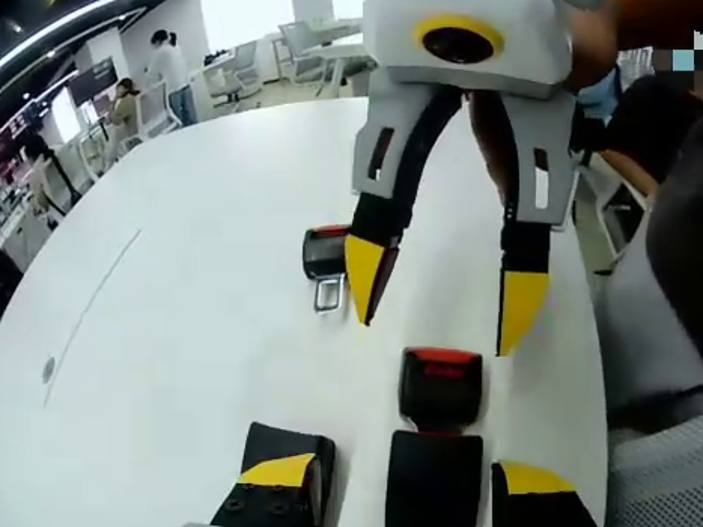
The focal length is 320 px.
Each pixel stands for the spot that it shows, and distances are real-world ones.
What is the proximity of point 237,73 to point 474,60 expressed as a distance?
159.16 inches

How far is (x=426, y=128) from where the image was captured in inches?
5.78

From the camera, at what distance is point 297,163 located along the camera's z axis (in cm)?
44.1

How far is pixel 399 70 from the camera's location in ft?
0.396

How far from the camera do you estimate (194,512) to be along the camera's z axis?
156 millimetres

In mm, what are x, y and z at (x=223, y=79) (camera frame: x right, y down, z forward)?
(-1550, -2165, 3060)

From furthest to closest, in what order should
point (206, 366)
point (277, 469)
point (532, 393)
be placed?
point (206, 366), point (532, 393), point (277, 469)

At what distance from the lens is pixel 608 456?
134mm

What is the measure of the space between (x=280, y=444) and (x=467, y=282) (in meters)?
0.189

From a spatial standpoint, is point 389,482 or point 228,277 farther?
point 228,277

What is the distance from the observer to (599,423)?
148mm

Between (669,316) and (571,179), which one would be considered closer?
(571,179)

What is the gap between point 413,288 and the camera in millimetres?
256

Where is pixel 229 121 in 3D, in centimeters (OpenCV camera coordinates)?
(-30.2, -34.7, 68.0)

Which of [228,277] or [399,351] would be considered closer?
[399,351]

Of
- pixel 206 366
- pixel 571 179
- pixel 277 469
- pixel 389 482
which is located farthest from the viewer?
pixel 206 366

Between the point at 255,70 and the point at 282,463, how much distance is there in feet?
13.357

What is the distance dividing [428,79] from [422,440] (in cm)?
17.9

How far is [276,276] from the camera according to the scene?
29.2cm

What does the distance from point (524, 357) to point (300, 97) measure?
10.384ft

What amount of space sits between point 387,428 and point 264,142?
19.83 inches

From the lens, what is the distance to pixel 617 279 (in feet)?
0.771

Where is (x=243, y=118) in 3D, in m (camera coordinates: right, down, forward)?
(-0.263, -0.345, 0.669)
